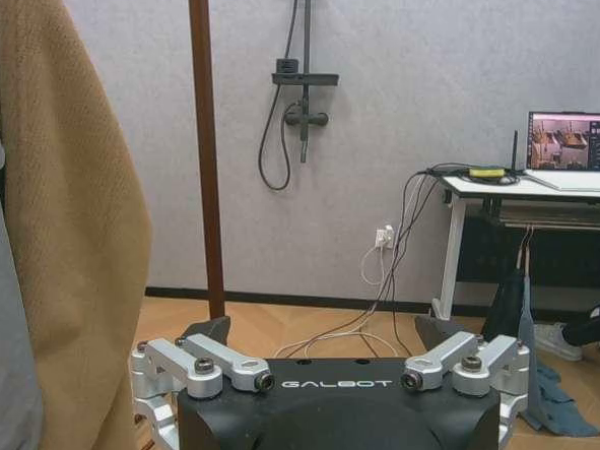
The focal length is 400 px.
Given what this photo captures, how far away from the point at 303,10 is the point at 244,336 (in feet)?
4.692

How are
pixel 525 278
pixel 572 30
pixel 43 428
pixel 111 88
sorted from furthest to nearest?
pixel 111 88, pixel 572 30, pixel 525 278, pixel 43 428

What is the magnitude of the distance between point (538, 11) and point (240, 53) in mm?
1236

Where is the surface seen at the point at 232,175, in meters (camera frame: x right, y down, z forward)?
(-0.318, -0.237, 1.918)

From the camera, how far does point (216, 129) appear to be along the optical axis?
1864 mm

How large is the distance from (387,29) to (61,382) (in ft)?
5.575

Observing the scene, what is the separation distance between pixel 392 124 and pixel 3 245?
1626 mm

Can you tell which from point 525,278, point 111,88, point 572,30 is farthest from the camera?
point 111,88

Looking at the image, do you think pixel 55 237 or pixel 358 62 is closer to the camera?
pixel 55 237

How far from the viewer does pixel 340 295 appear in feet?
6.680

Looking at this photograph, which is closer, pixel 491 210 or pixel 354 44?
pixel 491 210

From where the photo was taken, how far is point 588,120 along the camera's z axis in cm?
153.3

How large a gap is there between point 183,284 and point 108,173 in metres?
1.718

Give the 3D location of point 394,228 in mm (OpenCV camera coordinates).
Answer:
(453, 15, 1908)

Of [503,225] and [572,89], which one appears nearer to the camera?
[503,225]

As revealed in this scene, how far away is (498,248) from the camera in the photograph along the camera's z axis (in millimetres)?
1684

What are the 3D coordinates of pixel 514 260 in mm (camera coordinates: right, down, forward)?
(915, 152, 1684)

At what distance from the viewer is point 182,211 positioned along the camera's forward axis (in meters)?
1.998

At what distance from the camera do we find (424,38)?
166.8 centimetres

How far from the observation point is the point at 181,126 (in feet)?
6.166

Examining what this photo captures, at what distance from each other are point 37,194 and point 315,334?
4.997 ft

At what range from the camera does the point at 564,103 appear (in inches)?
66.04

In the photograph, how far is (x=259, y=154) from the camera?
73.85 inches
